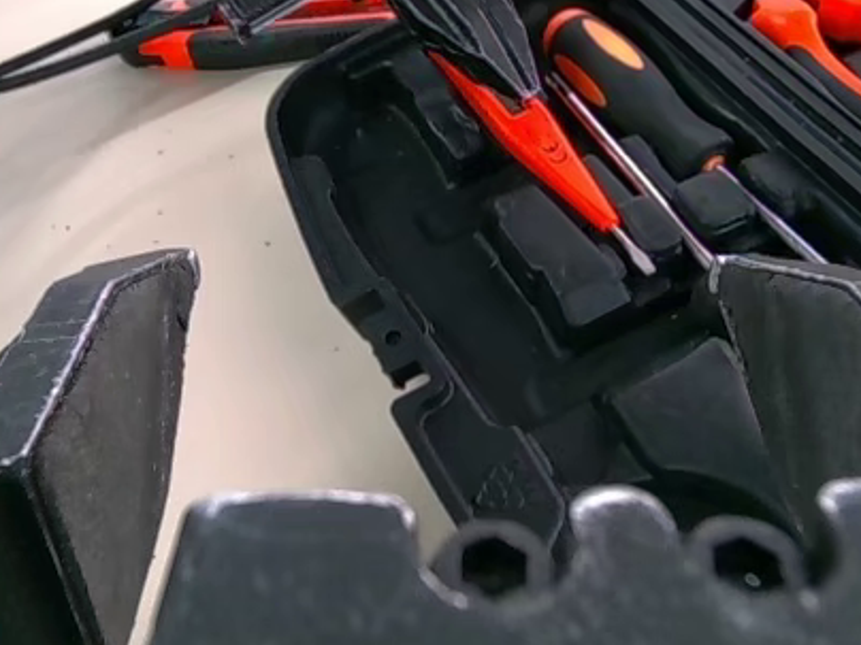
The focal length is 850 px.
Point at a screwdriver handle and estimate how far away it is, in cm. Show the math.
Pixel: (597, 60)
Edge pixels: (607, 121), (657, 68)
Size in the image = sqrt((657 - 607)^2 + (121 - 68)^2) = 73 px
Actual size ≈ 2.3 cm
Depth = focal length * actual size / size in the image = 850 * 2.3 / 73 = 26.8 cm
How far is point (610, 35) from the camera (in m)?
0.28
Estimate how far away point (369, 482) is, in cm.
23.3
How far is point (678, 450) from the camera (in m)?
0.20
